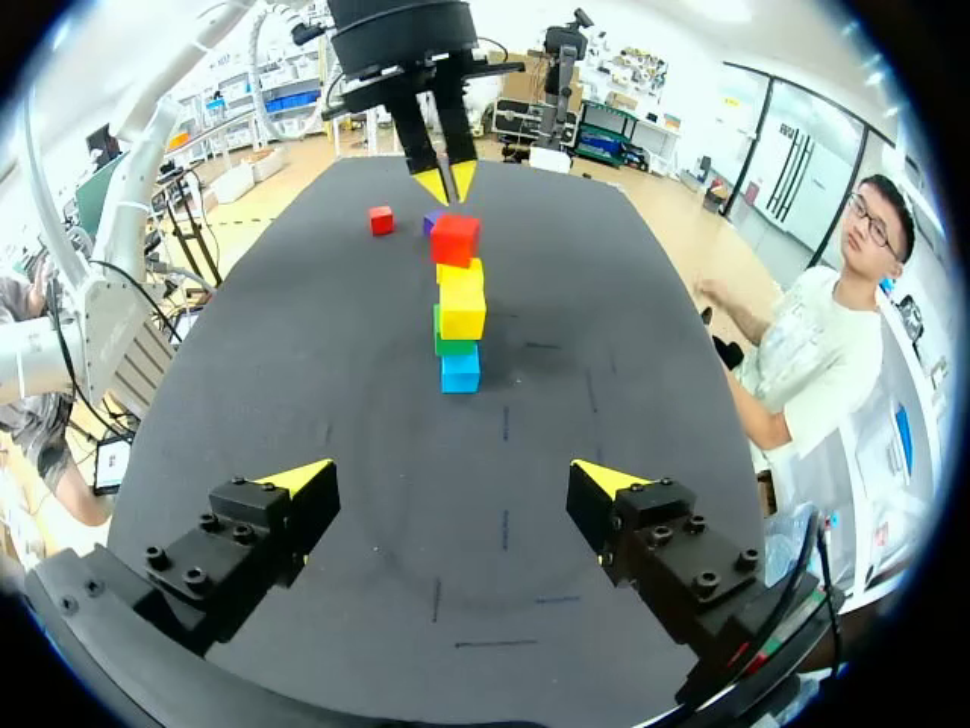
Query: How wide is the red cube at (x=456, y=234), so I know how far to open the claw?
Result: 3.4 cm
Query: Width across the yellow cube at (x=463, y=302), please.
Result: 3.0 cm
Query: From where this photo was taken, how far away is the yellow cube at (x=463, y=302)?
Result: 21.6 cm
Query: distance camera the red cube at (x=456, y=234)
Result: 21.7 cm
